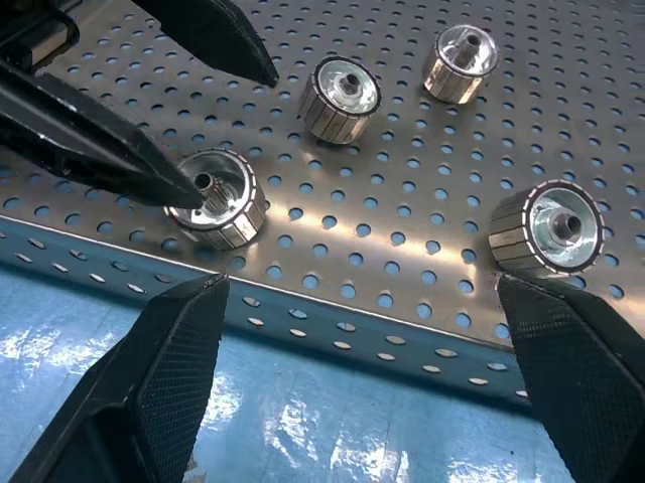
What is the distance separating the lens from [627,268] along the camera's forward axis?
0.177 metres

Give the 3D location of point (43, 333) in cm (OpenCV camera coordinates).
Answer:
(-10.0, 3.4, 14.4)

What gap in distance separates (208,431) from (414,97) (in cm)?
19.7

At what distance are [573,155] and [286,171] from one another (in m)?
0.155

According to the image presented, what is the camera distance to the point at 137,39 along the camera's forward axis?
238 millimetres

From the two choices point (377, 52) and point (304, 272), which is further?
point (377, 52)

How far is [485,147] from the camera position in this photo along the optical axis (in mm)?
210

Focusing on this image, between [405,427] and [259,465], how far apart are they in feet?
0.171

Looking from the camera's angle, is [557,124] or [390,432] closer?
[390,432]

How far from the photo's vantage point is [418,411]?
14.4cm

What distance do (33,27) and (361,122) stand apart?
12.6 centimetres

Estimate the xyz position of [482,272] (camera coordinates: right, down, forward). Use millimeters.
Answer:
(69, 14, 169)

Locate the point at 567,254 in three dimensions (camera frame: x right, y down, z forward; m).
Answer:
(0.095, 0.005, 0.151)

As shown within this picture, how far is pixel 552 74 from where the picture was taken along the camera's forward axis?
250 millimetres

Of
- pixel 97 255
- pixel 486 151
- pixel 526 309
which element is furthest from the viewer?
pixel 486 151

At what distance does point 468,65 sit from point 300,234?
0.133 meters

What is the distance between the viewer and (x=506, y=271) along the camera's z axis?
17.0cm

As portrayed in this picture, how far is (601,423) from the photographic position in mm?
65

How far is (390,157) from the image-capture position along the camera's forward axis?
0.200m

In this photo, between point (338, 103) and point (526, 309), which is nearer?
point (526, 309)

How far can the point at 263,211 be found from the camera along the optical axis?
0.540 ft

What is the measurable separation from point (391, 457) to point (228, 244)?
98mm

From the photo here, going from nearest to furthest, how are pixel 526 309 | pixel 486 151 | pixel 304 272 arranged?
pixel 526 309 → pixel 304 272 → pixel 486 151
